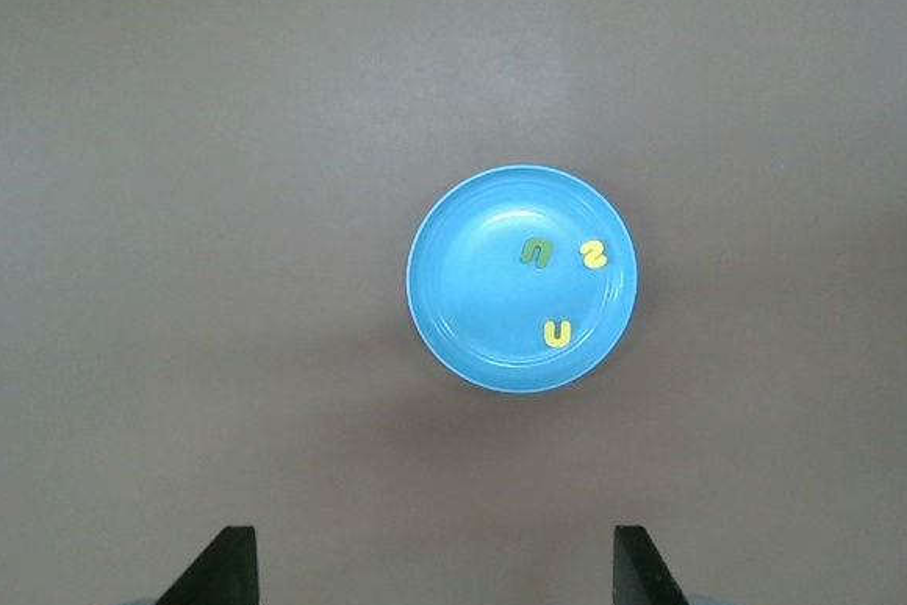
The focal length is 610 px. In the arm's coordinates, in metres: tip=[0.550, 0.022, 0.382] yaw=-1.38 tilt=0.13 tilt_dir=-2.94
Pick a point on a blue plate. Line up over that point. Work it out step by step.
Blue plate: pixel (521, 260)
Going straight down, the gripper lands at: (463, 285)
Error right in the picture ≈ 0.052 m
Error up in the picture ≈ 0.021 m
Picture right, in the arm's axes = (cos(yaw), sin(yaw)) = (cos(-1.38), sin(-1.38)) = (0.190, -0.982)
Picture up, in the arm's axes = (-sin(yaw), cos(yaw)) = (0.982, 0.190)
Move = error right · picture right + error up · picture up = 0.052 · (0.190, -0.982) + 0.021 · (0.982, 0.190) = (0.031, -0.047) m
Goal = tip + move = (0.550, 0.022) + (0.031, -0.047) = (0.581, -0.025) m
Distance to move = √(0.031² + (-0.047)²) = 0.056 m
Lined up already (within 0.02 m)? 0.056 ≥ 0.02, so no
